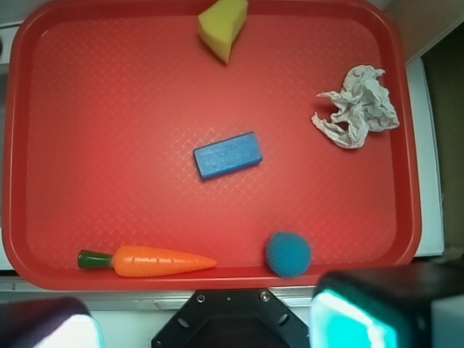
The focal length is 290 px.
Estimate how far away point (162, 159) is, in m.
0.285
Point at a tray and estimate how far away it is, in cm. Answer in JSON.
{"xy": [118, 129], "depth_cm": 28.5}
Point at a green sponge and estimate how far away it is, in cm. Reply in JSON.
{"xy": [224, 25], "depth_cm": 27.0}
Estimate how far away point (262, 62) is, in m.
0.295
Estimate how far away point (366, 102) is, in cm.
26.6
